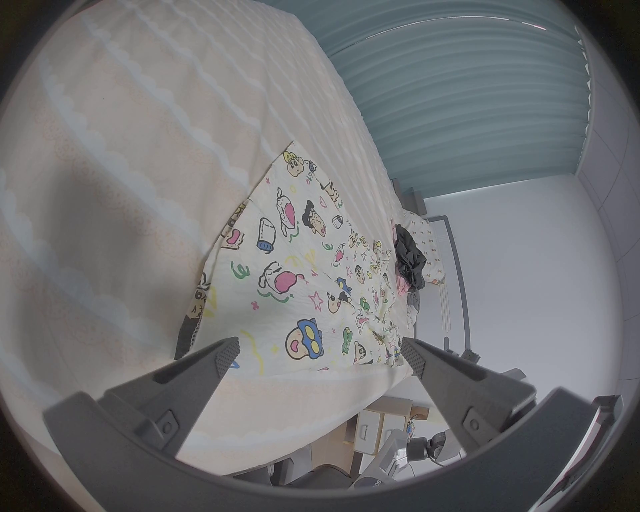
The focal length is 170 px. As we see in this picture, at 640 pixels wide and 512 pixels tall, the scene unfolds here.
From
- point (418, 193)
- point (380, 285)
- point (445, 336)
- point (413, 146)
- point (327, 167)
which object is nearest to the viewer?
point (327, 167)

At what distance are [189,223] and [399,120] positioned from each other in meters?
1.573

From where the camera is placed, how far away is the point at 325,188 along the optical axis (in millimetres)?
300

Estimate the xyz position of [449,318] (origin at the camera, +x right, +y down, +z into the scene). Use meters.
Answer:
(1.054, 0.507, 1.155)

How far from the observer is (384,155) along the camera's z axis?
4.552ft

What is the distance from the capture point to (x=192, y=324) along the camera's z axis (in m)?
0.100

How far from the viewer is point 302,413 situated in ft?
0.566

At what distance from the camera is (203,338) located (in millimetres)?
95

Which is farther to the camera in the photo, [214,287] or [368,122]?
[368,122]

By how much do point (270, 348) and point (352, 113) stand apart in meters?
0.963

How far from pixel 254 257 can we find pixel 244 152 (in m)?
0.121

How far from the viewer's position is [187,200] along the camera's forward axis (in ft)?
0.369

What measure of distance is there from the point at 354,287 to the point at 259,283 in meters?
0.252

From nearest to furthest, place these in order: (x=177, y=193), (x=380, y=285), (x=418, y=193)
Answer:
(x=177, y=193)
(x=380, y=285)
(x=418, y=193)

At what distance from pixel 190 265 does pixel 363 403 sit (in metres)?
0.461

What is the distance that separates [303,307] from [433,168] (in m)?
1.887

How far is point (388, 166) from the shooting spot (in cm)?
149.6

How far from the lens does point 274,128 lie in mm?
213

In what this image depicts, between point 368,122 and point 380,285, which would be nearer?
point 380,285

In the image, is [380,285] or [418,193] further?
[418,193]

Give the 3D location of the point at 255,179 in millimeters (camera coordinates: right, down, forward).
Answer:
(-71, -84, 174)

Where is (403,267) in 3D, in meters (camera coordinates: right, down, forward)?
(0.406, 0.059, 0.795)

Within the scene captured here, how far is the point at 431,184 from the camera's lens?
1.589 m
